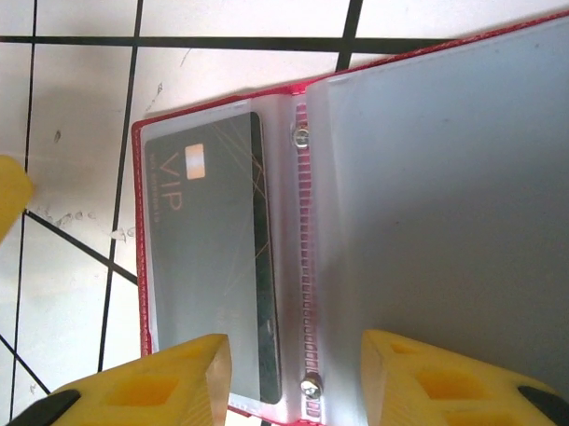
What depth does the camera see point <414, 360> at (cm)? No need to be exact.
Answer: I'd estimate 7 centimeters.
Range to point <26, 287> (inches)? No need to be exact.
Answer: Roughly 9 inches from the viewpoint.
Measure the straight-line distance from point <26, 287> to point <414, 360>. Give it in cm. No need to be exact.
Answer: Approximately 25 centimeters.
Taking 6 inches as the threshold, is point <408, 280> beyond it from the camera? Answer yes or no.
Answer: no
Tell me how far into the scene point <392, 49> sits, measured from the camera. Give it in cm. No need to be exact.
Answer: Looks like 9 centimeters.
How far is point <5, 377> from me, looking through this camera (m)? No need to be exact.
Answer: That's 0.26 meters.
